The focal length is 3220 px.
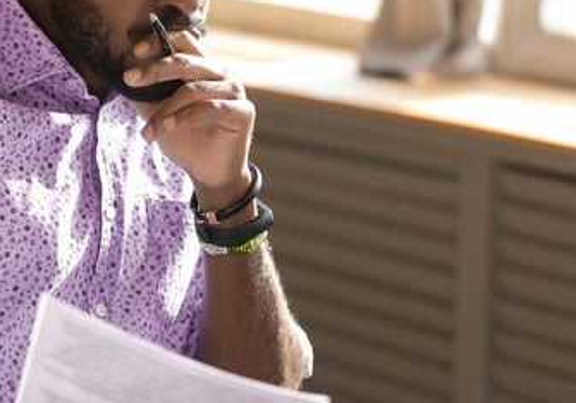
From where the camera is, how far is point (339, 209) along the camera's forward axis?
5.82 m

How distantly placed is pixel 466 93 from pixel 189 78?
277 cm

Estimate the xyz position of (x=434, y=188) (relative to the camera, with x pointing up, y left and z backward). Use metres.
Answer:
(0.02, -0.25, -5.54)

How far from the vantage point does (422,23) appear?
597 cm

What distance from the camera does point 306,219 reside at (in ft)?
19.4

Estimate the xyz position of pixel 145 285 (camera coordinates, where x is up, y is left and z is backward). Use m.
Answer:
(-0.09, 0.15, -3.34)

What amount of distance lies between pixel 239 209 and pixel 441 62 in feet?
9.00

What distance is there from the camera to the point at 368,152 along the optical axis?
18.7 feet

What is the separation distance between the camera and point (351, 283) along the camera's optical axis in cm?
582

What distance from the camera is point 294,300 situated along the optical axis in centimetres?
592

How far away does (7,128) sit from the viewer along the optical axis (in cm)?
319

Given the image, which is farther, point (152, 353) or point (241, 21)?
point (241, 21)

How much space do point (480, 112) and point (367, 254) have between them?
0.39 metres

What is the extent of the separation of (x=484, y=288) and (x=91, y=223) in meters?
2.25

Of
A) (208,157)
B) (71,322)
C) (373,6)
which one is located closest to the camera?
(71,322)

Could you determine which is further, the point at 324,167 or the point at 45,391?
the point at 324,167

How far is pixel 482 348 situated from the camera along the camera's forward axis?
5459mm

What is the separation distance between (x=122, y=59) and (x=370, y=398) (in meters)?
2.68

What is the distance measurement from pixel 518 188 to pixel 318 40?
1404 millimetres

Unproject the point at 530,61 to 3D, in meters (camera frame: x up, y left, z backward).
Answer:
(0.26, -0.45, -6.01)

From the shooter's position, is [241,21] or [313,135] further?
[241,21]

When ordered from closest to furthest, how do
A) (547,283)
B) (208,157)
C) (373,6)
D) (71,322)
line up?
(71,322) → (208,157) → (547,283) → (373,6)

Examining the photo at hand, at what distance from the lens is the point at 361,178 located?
572 cm
